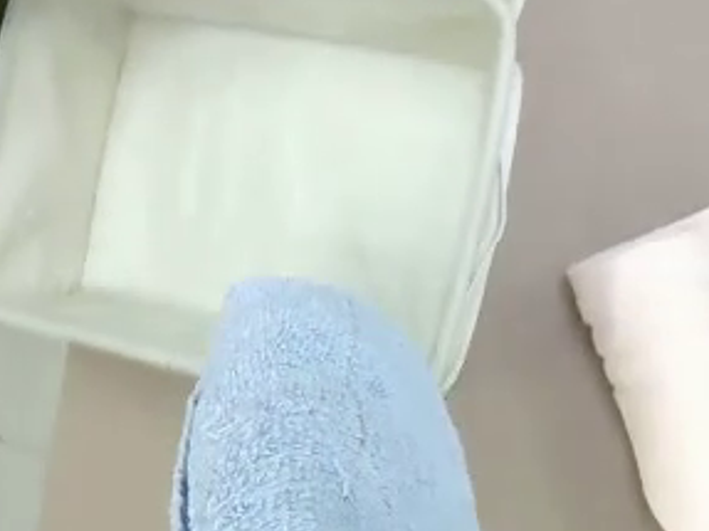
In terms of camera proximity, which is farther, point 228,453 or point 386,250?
point 386,250

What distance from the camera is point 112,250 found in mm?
601

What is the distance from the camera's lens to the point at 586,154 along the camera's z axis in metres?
0.555

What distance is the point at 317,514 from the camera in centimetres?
13.9

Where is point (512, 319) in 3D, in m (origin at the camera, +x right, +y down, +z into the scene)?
(0.100, 0.033, 0.561)

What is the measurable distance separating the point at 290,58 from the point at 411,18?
113 millimetres

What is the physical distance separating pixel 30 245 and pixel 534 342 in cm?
32.2

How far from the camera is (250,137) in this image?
0.587 metres

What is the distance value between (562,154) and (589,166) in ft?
0.062

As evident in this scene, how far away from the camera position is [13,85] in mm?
493

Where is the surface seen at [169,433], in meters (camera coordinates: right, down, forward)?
(-0.127, 0.115, 0.600)

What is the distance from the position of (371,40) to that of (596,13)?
0.484ft

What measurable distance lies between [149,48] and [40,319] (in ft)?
0.745

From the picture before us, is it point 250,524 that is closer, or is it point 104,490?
point 250,524

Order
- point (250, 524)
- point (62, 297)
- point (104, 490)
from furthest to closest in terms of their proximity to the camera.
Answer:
point (104, 490) > point (62, 297) > point (250, 524)

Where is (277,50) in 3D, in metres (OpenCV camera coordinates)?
(-0.048, -0.144, 0.587)

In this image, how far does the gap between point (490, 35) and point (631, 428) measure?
9.15 inches

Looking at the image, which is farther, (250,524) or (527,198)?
(527,198)

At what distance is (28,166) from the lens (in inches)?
20.35

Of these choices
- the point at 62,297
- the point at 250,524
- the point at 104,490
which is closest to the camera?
the point at 250,524

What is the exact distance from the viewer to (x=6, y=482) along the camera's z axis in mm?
1546

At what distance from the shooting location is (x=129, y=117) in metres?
0.601

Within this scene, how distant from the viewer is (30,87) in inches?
19.82
